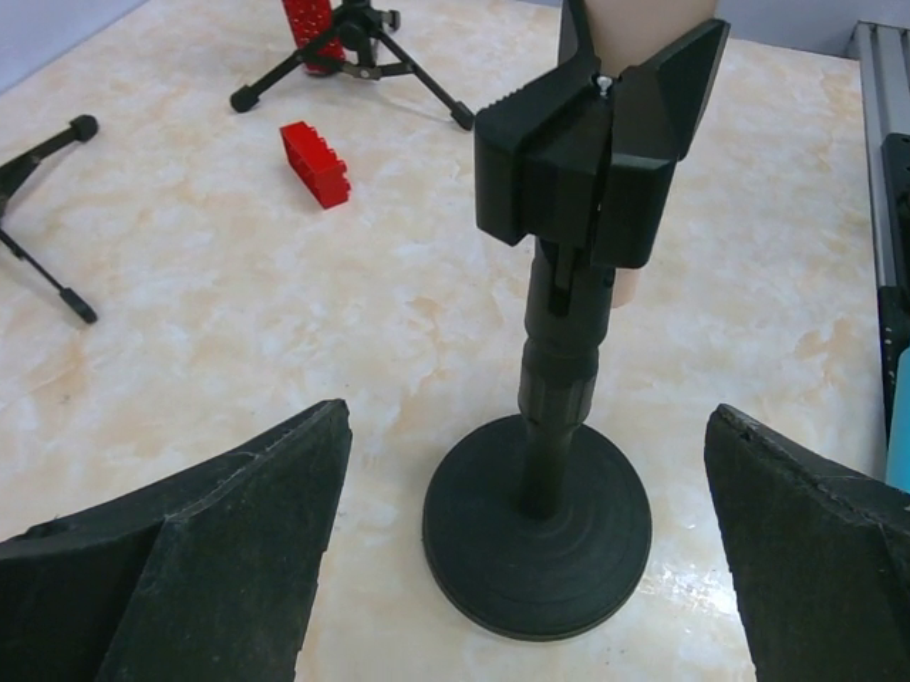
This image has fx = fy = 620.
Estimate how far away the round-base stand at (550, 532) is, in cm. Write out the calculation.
Actual size ≈ 10.7 cm
Edge pixels: (423, 513), (648, 548)
Size in the image = √((648 − 423)² + (548 − 513)²) = 228 px
Distance from the camera = focal length × actual size ÷ size in the image = 620 × 10.7 ÷ 228 = 29.1 cm
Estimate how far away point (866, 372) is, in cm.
36.3
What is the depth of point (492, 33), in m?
0.603
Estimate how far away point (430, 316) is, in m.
0.379
